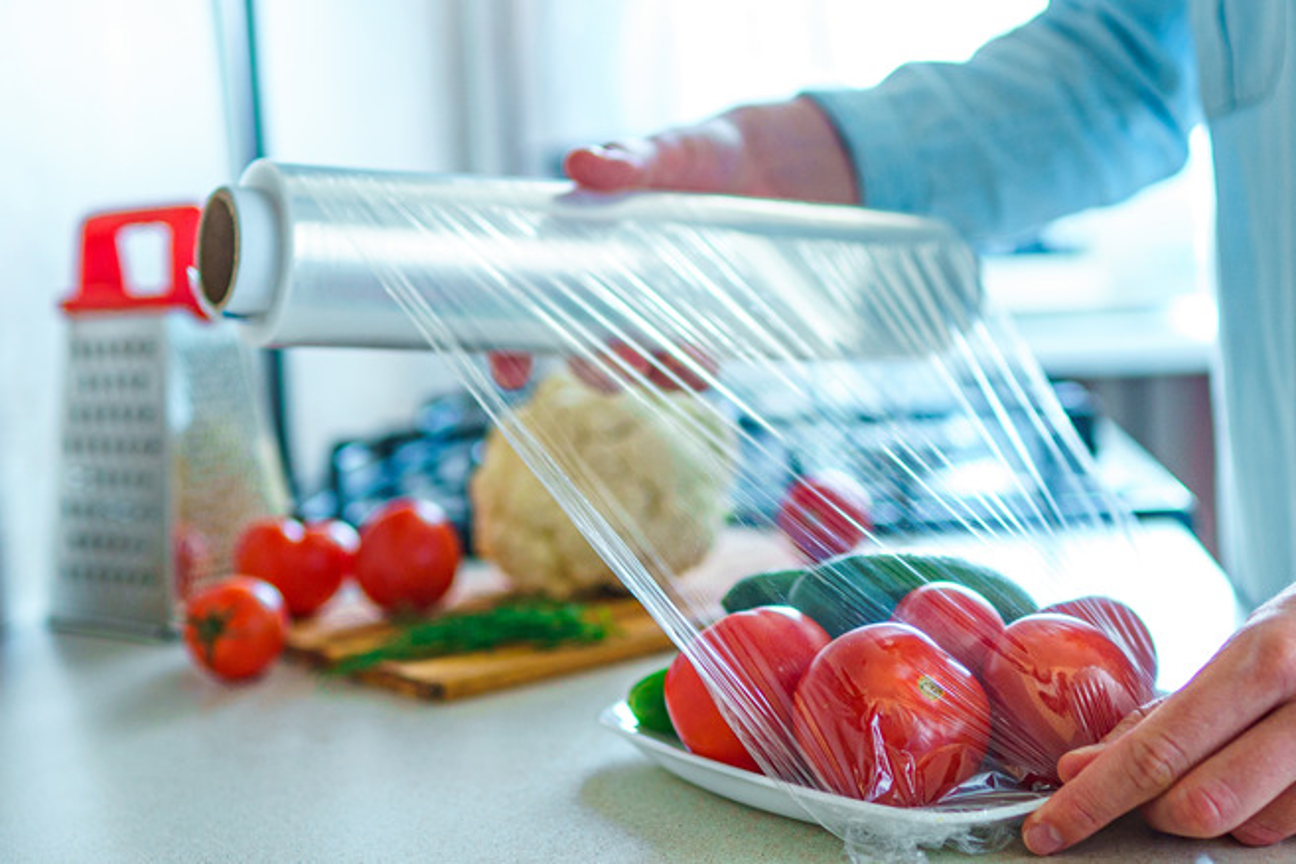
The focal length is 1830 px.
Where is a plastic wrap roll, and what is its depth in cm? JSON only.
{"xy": [571, 267], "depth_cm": 70.3}
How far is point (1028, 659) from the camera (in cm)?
62.0
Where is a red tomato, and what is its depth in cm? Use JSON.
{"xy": [890, 717], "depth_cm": 60.1}
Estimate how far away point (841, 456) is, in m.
0.714
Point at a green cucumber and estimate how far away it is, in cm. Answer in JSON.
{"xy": [890, 582], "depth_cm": 66.3}
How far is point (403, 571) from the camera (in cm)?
96.9
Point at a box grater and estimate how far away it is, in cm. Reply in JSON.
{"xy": [154, 440], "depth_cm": 99.4}
